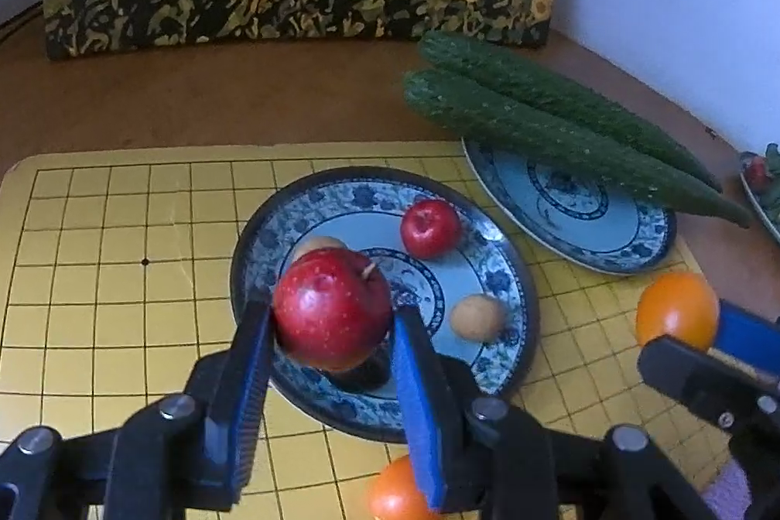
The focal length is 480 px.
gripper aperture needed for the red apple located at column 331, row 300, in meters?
Looks like 0.03 meters.
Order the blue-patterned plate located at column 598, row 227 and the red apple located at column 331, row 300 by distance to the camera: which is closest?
The red apple is in front.
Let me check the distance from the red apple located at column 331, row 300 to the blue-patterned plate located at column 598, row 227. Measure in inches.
Around 10 inches, point to point.
